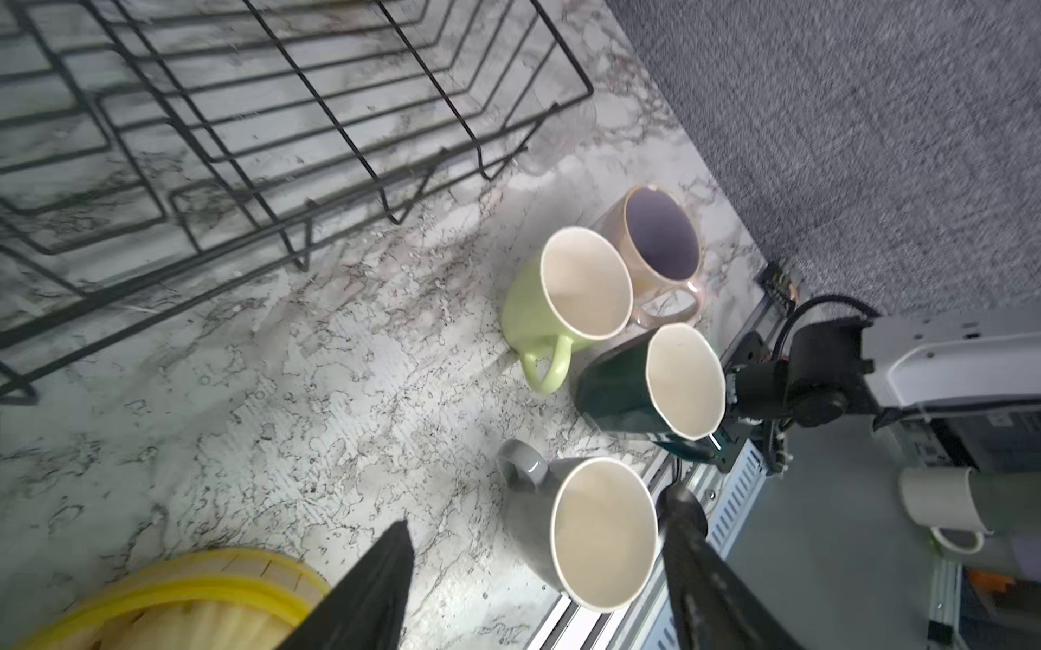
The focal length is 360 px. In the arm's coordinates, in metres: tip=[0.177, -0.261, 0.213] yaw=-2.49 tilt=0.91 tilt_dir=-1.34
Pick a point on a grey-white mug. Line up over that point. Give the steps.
Grey-white mug: at (586, 528)
Where the gripper would land: (399, 496)
Error right in the picture ~ 0.126 m
Error up in the picture ~ -0.022 m
Picture right, in the arm's axes = (cos(yaw), sin(yaw)) = (cos(-2.49), sin(-2.49)) = (-0.795, -0.606)
Picture up, in the arm's axes = (-sin(yaw), cos(yaw)) = (0.606, -0.795)
Move = error right * picture right + error up * picture up = 0.126 * (-0.795, -0.606) + (-0.022) * (0.606, -0.795) = (-0.114, -0.059) m
Goal = tip + move = (0.177, -0.261) + (-0.114, -0.059) = (0.063, -0.320) m
Distance to move = sqrt((-0.114)**2 + (-0.059)**2) = 0.128 m
Already lined up (within 0.02 m)? 0.128 >= 0.02, so no
